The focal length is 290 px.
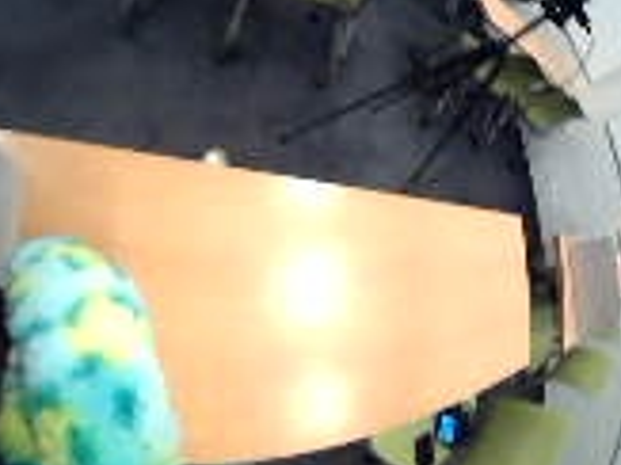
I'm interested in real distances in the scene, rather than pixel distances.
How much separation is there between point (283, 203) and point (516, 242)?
755 millimetres

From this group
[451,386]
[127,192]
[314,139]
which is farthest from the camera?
[314,139]

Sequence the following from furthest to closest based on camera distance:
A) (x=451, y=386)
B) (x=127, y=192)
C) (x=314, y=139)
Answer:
(x=314, y=139)
(x=451, y=386)
(x=127, y=192)

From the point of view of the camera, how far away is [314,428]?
0.421m

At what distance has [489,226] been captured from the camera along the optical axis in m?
0.723

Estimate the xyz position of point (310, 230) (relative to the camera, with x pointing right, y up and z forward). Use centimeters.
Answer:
(0.0, 0.3, 48.4)

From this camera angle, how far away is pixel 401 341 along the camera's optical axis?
1.726 feet

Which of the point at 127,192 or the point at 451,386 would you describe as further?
the point at 451,386

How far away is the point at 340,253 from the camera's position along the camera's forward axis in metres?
0.501

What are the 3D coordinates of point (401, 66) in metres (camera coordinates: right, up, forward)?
(0.704, 1.243, 1.921)

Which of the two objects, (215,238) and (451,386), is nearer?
(215,238)

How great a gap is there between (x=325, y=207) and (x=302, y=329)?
21.1cm

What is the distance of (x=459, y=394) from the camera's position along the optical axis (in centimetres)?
57.7

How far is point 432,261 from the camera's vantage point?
0.598 m

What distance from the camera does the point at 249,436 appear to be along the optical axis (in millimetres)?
375

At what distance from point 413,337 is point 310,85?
144.8 cm

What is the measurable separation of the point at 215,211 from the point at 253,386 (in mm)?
271

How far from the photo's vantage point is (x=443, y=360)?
1.864 feet

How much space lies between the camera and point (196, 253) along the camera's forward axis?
39.5cm

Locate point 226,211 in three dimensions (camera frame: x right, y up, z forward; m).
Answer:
(-0.128, 0.031, 0.426)

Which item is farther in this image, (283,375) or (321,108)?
(321,108)

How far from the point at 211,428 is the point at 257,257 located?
0.882 feet

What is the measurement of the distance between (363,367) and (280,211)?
0.310m
